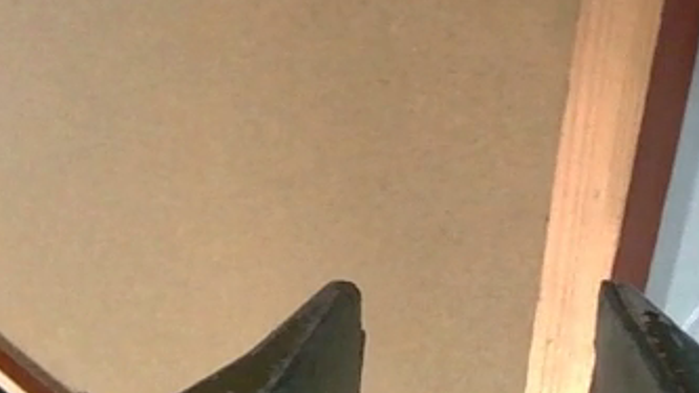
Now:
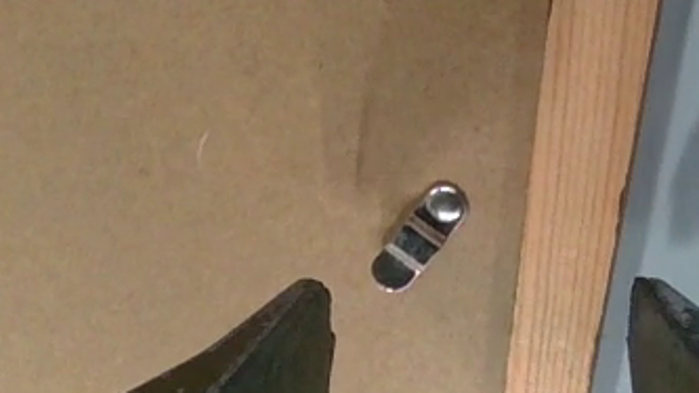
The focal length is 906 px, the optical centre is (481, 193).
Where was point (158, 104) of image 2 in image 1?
out of view
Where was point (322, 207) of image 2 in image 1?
out of view
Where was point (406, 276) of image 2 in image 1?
out of view
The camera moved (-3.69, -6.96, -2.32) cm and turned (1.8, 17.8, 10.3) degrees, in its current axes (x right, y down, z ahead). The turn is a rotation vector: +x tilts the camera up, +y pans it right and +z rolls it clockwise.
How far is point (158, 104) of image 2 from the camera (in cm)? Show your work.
Same point in image 1: out of view, so can't triangulate
Depth by eye: about 16.4 cm
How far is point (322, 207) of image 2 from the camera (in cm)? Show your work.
Same point in image 1: out of view, so can't triangulate
Depth by eye: about 16.4 cm
